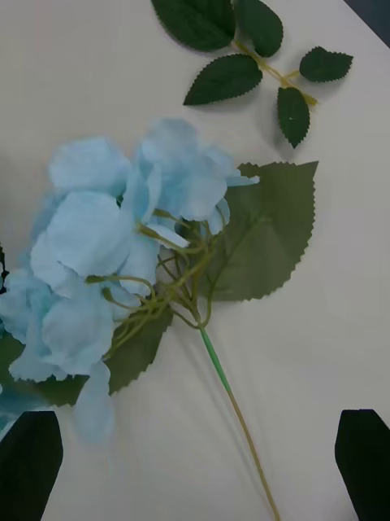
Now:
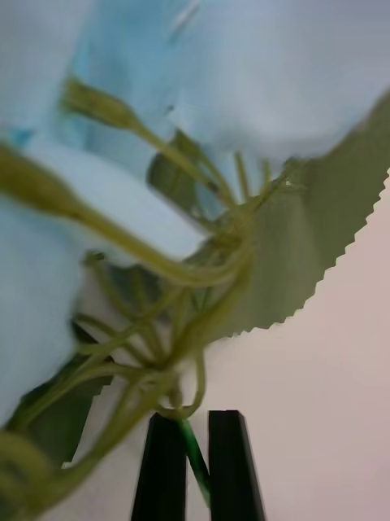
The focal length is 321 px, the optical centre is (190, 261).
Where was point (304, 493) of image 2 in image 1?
[287, 408]
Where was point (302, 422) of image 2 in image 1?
[283, 359]
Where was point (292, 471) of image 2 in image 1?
[278, 391]
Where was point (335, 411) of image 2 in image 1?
[308, 356]
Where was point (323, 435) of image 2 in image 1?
[300, 371]
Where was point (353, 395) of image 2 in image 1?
[322, 347]
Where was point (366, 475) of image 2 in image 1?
[338, 408]
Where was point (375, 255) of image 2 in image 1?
[331, 256]
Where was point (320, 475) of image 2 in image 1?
[300, 399]
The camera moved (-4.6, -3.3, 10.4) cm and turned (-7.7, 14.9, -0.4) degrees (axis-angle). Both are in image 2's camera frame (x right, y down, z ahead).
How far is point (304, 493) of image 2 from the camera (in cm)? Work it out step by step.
Match in image 1: (287, 408)
Lens distortion: small
Without the rotation = (287, 408) rotated by (7.7, -14.9, 0.4) degrees = (197, 354)
Shift in y = 354 − 493 = -139 px
Pixels from centre = 354 − 261 = 93 px
Depth = (focal length × move down − pixels from centre × move ahead) / shift = (321 × (-3.3) − 93 × 10.4) / (-139) = (-1059.3 − 967.2) / (-139) = -2026.5 / (-139) = 14.6 cm
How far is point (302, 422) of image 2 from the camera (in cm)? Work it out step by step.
Match in image 1: (283, 359)
Lens distortion: small
Without the rotation = (283, 359) rotated by (7.7, -14.9, 0.4) degrees = (195, 311)
Shift in y = 311 − 422 = -111 px
Pixels from centre = 311 − 261 = 50 px
Depth = (focal length × move down − pixels from centre × move ahead) / shift = (321 × (-3.3) − 50 × 10.4) / (-111) = (-1059.3 − 520) / (-111) = -1579.3 / (-111) = 14.2 cm
